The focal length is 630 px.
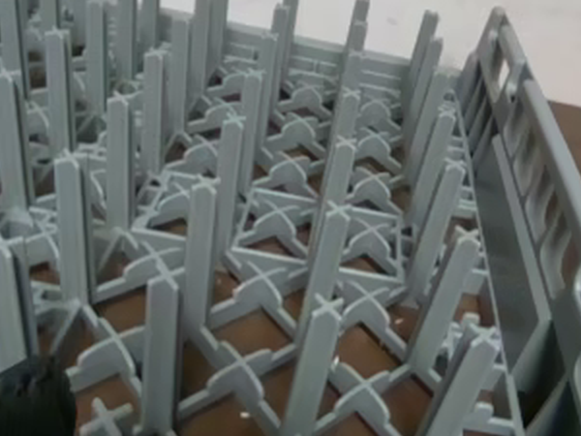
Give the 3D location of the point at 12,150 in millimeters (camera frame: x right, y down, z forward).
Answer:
(-134, -33, 315)

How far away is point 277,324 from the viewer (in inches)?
12.29

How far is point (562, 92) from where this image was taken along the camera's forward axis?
58.9 centimetres

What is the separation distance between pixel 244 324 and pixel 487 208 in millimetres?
172

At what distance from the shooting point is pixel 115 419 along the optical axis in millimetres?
167

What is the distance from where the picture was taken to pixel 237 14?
0.592 m

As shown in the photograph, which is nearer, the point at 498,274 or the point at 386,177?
the point at 498,274

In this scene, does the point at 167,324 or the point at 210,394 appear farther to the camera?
the point at 210,394

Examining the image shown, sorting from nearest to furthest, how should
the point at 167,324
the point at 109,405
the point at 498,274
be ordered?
the point at 167,324 < the point at 109,405 < the point at 498,274

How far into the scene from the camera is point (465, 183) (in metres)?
0.432

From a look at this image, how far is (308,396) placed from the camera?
228 mm

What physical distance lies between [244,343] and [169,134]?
0.170 meters

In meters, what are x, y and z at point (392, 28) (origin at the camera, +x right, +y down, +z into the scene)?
(0.097, -0.180, 0.578)

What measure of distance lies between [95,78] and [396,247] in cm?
22.2

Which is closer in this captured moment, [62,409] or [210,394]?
[62,409]

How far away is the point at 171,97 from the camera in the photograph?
418mm

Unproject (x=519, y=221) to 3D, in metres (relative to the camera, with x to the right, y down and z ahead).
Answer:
(0.122, 0.002, 0.326)

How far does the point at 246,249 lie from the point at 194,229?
3.78 inches

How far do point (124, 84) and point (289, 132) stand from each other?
129mm

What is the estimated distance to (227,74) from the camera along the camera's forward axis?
0.496m

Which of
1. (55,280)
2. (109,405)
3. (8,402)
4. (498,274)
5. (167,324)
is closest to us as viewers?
(8,402)

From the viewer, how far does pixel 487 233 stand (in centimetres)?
37.5

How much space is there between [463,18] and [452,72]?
0.173 ft
